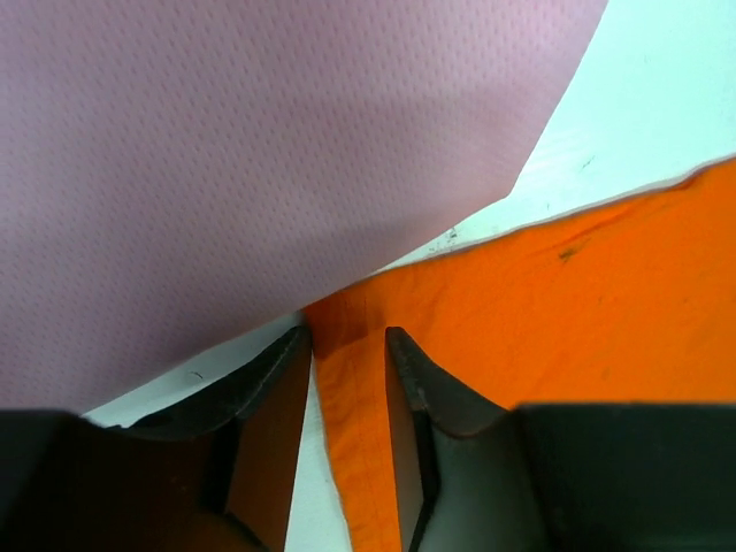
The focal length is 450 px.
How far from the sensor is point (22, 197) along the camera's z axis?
0.195ft

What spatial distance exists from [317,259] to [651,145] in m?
0.160

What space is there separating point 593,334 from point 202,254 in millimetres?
192

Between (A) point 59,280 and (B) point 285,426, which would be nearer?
(A) point 59,280

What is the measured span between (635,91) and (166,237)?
0.167 meters

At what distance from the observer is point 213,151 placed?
62mm

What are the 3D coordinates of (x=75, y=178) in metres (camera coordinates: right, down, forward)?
(-0.039, -0.014, 0.060)

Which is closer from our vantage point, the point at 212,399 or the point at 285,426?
the point at 212,399

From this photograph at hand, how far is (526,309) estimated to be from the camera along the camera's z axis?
7.21 inches

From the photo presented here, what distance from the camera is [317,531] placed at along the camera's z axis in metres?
0.197

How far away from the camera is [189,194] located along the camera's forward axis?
0.064m

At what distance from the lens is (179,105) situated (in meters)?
0.058

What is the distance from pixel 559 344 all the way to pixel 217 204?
0.583 feet

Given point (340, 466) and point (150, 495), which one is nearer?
point (150, 495)

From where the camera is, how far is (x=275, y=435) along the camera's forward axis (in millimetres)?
96

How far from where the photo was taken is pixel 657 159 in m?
0.177

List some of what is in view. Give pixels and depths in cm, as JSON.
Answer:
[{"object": "pink shirt", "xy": [253, 150], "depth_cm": 6.3}]

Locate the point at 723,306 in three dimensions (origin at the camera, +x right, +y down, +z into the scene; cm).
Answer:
(19.4, 1.3, 23.9)
